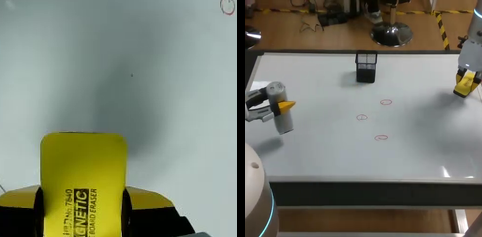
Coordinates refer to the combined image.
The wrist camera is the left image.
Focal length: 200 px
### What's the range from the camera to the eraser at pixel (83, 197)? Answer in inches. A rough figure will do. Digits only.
4

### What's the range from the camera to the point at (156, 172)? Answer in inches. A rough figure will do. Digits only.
7

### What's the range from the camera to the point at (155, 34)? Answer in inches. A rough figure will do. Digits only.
7

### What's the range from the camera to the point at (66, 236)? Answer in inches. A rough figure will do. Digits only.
4

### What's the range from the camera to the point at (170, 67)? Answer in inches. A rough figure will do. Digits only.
7

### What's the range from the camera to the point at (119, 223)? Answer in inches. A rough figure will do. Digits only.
4

